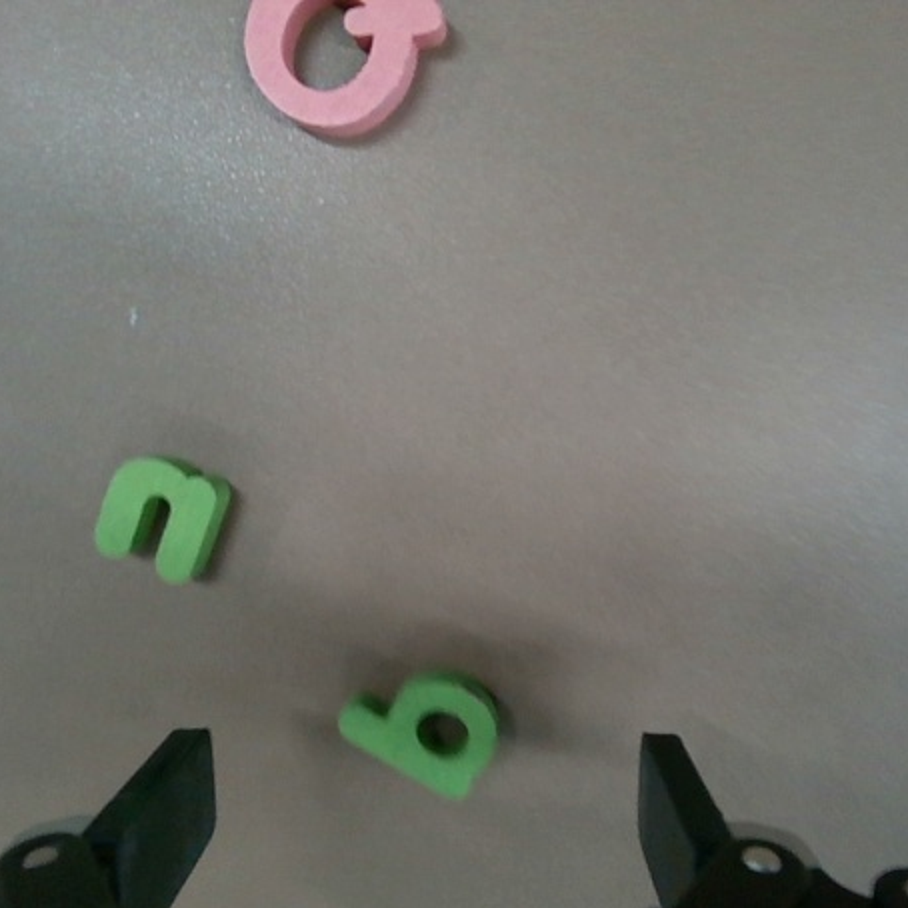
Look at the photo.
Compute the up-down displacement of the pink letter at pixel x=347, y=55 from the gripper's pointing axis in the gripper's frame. Offset is 5.9 inches up.
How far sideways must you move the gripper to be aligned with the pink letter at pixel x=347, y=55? 0.6 inches to the left, approximately.
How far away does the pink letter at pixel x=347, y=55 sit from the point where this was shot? Estimated at 6.2 inches.
